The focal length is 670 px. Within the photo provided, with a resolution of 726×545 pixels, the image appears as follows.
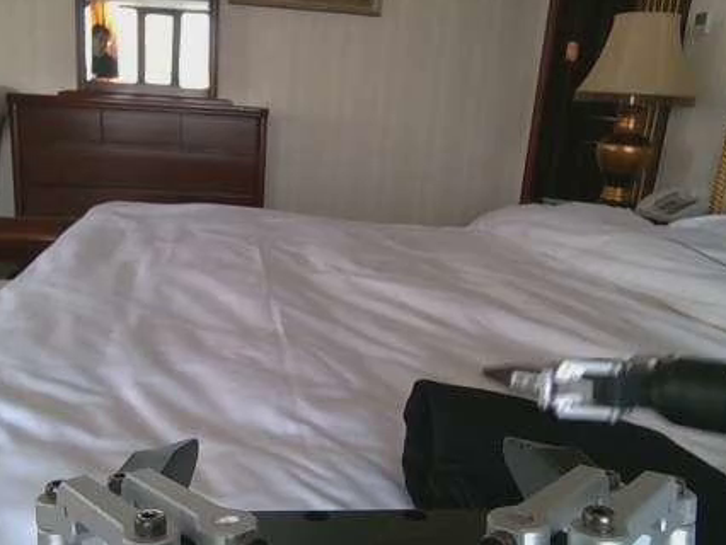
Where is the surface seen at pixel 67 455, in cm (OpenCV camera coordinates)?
(-24.1, 14.9, 52.7)

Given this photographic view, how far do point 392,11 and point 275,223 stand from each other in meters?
2.48

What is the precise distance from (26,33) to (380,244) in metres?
2.72

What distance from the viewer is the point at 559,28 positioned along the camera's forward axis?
3.76m

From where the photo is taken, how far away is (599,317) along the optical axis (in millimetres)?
1044

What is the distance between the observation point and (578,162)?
12.934 feet

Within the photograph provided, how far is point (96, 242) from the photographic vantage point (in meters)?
1.29

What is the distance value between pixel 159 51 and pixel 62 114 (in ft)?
2.25

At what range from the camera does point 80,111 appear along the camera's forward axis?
297.2 cm

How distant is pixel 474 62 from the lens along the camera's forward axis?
3.83 meters

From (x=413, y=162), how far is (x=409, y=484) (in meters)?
3.45

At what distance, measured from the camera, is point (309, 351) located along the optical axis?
813mm

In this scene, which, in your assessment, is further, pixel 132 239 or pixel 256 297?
pixel 132 239

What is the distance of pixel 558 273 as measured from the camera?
135.8 cm

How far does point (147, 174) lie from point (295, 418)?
2703 mm

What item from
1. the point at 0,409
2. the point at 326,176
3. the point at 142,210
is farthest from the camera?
the point at 326,176

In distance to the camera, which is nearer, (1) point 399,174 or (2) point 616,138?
(2) point 616,138

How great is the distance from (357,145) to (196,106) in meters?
1.01

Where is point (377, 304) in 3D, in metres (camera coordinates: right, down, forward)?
(0.021, 0.050, 1.046)

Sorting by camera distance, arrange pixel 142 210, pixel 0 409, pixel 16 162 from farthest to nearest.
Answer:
pixel 16 162 > pixel 142 210 > pixel 0 409

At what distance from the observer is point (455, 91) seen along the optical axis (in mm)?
3842

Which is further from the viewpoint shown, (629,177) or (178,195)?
(178,195)

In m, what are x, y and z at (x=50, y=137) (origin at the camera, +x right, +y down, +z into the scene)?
(-1.411, -0.612, 2.965)
